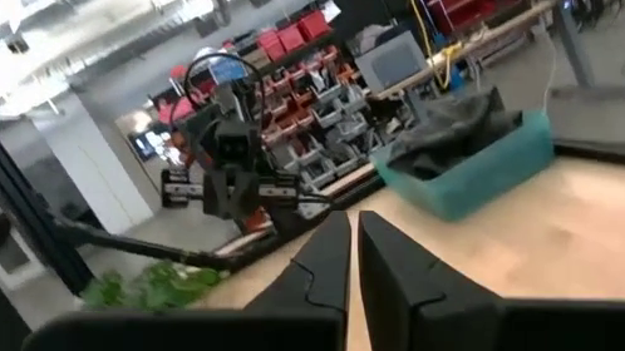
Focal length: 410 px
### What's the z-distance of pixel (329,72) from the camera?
About 2334 millimetres

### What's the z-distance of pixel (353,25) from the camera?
About 4206 millimetres

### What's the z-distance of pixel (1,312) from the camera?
About 2480 millimetres

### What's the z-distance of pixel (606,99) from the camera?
About 2577 millimetres

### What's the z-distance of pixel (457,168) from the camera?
About 506 millimetres

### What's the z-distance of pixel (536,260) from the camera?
About 385 millimetres

